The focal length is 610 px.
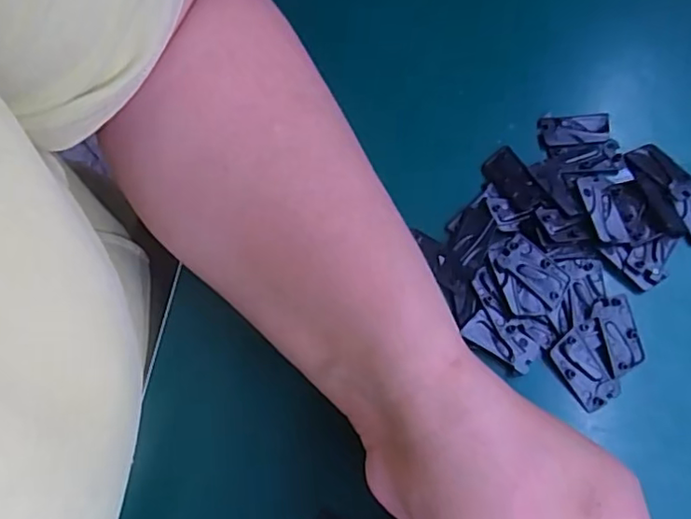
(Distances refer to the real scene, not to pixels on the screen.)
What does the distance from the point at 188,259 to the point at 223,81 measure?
7.5cm

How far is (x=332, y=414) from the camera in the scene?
0.28 meters

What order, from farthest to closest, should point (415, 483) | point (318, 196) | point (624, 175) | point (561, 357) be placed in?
1. point (624, 175)
2. point (561, 357)
3. point (318, 196)
4. point (415, 483)

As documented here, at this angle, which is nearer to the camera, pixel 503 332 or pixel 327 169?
pixel 327 169

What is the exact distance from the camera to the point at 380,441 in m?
0.21

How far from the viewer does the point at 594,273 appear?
0.912 ft

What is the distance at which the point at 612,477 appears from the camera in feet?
0.65

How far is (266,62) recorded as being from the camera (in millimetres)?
234

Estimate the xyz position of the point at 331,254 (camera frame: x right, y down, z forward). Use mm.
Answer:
(-5, -2, 215)

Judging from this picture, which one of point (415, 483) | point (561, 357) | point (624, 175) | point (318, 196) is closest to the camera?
point (415, 483)

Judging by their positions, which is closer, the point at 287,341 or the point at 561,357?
the point at 287,341

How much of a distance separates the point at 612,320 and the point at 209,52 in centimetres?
20.4

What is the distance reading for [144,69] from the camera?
208 mm

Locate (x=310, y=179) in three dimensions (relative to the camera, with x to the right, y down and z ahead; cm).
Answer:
(-1.3, -2.9, 22.4)

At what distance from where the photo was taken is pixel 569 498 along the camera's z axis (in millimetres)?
186

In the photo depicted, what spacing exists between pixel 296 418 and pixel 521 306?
11.5cm

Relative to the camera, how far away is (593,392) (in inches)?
10.49

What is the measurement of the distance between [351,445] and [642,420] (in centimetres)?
12.8

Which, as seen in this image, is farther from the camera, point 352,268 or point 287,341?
point 287,341

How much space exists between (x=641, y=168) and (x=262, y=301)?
0.19 meters

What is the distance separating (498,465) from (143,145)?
17.6 cm

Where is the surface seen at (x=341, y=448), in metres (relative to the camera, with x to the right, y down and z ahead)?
(-0.002, 0.085, 0.273)

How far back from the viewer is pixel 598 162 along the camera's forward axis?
11.69 inches
